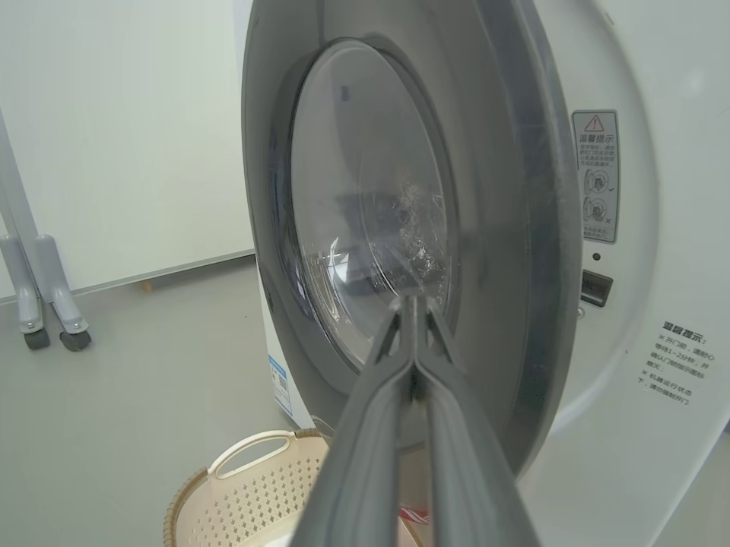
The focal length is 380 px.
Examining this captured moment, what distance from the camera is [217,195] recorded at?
115.8 centimetres

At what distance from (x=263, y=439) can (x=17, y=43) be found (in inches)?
38.97

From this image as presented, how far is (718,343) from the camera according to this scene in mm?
185

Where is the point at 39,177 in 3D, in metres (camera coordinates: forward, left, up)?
(0.919, 0.749, 0.221)

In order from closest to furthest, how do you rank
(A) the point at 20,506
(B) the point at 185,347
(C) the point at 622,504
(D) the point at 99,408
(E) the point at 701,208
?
(E) the point at 701,208 → (C) the point at 622,504 → (A) the point at 20,506 → (D) the point at 99,408 → (B) the point at 185,347

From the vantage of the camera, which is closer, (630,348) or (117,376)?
(630,348)

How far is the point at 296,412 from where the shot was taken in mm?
663

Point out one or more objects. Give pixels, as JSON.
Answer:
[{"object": "door", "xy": [369, 219]}]

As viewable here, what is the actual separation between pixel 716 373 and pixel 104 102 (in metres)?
1.22

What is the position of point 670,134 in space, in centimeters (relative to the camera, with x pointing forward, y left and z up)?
(18.4, -15.9, 7.4)

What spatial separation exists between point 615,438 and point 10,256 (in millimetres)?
1209

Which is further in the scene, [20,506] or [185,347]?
[185,347]

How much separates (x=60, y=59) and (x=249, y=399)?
0.86 m

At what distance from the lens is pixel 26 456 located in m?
0.65

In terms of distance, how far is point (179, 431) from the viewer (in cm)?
71.2

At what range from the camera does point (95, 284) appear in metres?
1.02

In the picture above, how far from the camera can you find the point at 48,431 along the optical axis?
27.72 inches

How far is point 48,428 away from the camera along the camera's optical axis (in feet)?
2.33
